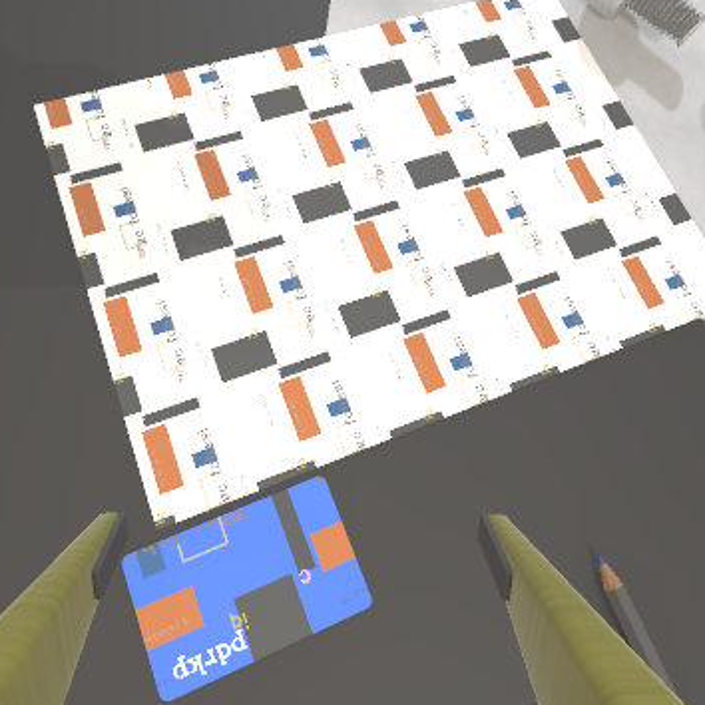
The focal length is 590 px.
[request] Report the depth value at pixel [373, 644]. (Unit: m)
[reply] 0.240
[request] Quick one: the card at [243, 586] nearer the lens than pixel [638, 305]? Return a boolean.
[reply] true
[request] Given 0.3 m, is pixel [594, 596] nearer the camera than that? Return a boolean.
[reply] true
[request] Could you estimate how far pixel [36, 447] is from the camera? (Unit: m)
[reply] 0.237
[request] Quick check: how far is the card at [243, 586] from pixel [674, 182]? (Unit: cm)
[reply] 29.3
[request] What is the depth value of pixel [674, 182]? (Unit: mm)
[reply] 322
